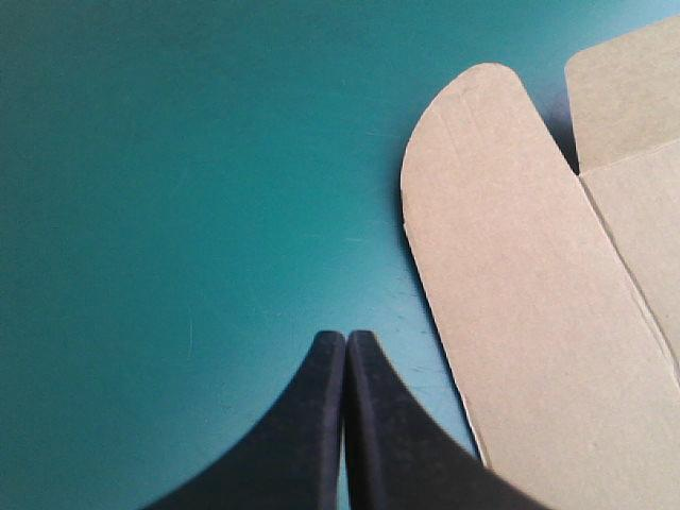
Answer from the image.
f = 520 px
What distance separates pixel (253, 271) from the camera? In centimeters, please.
About 29.3 cm from the camera.

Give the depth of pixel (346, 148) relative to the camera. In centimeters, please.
Estimated at 34.2 cm.

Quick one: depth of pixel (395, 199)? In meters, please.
Somewhere near 0.325 m.

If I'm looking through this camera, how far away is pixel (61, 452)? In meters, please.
Roughly 0.242 m.

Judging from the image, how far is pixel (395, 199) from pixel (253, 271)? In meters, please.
They're about 0.098 m apart.

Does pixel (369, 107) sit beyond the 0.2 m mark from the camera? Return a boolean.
True

